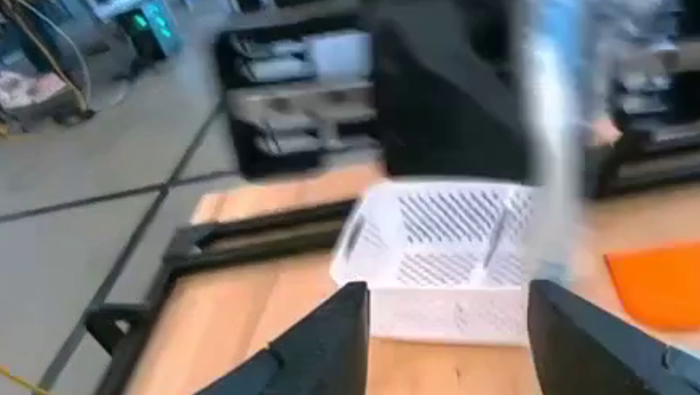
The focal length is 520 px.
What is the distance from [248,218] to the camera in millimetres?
683

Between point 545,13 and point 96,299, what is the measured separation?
2.32 meters

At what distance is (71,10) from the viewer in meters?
4.28

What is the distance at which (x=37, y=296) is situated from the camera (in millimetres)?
2312

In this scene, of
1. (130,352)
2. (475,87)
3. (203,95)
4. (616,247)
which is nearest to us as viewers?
(475,87)

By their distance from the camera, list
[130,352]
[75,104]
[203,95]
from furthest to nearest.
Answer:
[75,104], [203,95], [130,352]

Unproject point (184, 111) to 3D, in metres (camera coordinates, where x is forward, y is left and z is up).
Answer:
(3.583, 1.096, 0.575)

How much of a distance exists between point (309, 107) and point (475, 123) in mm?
72

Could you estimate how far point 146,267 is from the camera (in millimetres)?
2232

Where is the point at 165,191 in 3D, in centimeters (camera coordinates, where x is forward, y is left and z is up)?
(274.7, 93.9, 3.1)

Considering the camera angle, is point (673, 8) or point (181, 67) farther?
point (181, 67)

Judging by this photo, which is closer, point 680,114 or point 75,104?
point 680,114

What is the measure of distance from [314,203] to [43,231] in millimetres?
2561

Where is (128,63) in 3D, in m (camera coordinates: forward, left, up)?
(4.506, 1.833, 1.117)

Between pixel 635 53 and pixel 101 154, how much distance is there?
3.61 m

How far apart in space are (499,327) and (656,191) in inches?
10.26

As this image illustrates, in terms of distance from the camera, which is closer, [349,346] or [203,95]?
[349,346]

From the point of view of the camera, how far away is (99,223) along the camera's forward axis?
267.8 centimetres

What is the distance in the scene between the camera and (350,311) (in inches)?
3.50

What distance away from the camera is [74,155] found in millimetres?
3491

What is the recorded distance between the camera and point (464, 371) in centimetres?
43.0

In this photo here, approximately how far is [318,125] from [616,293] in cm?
37.0

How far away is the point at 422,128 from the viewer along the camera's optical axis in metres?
0.17
